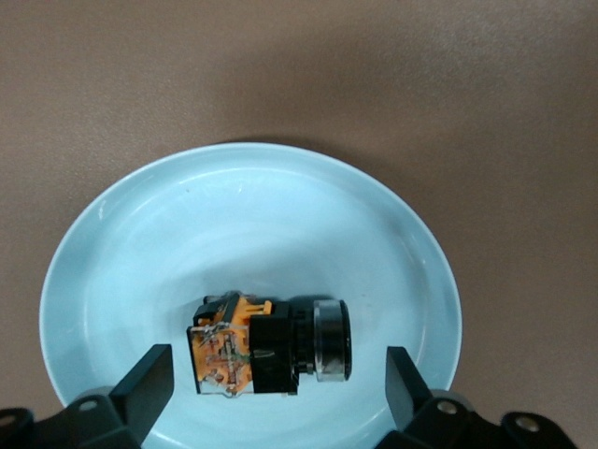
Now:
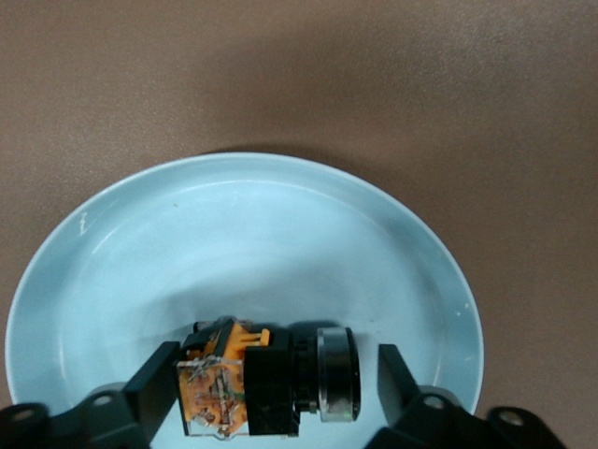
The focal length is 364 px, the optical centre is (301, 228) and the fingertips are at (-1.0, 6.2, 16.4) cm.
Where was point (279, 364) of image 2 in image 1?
[280, 331]
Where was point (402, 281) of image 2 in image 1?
[390, 260]
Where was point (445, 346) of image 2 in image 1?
[428, 319]
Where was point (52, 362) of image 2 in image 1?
[80, 337]
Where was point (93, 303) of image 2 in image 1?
[114, 281]
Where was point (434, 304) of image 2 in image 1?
[418, 281]
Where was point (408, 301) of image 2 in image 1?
[396, 278]
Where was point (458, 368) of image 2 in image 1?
[439, 337]
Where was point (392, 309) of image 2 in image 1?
[382, 285]
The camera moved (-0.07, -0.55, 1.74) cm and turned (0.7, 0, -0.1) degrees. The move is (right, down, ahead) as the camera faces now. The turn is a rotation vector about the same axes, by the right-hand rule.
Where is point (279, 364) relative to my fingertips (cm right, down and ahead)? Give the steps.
Same point in image 1: (280, 331)
Lens distortion: small
With the camera's turn undone = (280, 331) rotated by (-0.7, 0, 0.1) degrees = (280, 336)
Disparity in y = 336 − 364 = -28 px
Pixels from centre = 336 − 228 = 108 px
Depth = (focal length × move down − pixels from centre × move ahead) ÷ disparity = (364 × (-0.55) − 108 × 1.74) ÷ (-28) = (-200.2 − 187.92) ÷ (-28) = -388.12 ÷ (-28) = 13.9 cm
Right of the camera = (x − centre x) × depth ÷ focal length = (279 − 301) × 13.9 ÷ 364 = -0.8 cm
Down from the camera = (y − centre y) × depth ÷ focal length = (364 − 228) × 13.9 ÷ 364 = 5.2 cm
Offset = (right, down, depth) − fingertips = (-0.8, 5.2, 13.9) − (-1.0, 6.2, 16.4) = (0.2, -1.0, -2.5) cm
Is that point where the fingertips would close? maybe
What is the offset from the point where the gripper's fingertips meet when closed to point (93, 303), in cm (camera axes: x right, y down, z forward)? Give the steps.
Same point in image 1: (114, 281)
Lens distortion: small
With the camera's turn undone = (114, 281) rotated by (-0.7, 0, 0.1) degrees = (114, 285)
Disparity in x = 114 − 93 = 21 px
Pixels from centre = 114 − 301 = -187 px
Depth = (focal length × move right − pixels from centre × move ahead) ÷ disparity = (364 × (-0.07) − (-187) × 1.74) ÷ 21 = (-25.48 − (-325.38)) ÷ 21 = 299.9 ÷ 21 = 14.3 cm
Right of the camera = (x − centre x) × depth ÷ focal length = (93 − 301) × 14.3 ÷ 364 = -8.2 cm
Down from the camera = (y − centre y) × depth ÷ focal length = (303 − 228) × 14.3 ÷ 364 = 2.9 cm
Offset = (right, down, depth) − fingertips = (-8.2, 2.9, 14.3) − (-1.0, 6.2, 16.4) = (-7.2, -3.3, -2.1) cm
Is that point where the fingertips would close? no
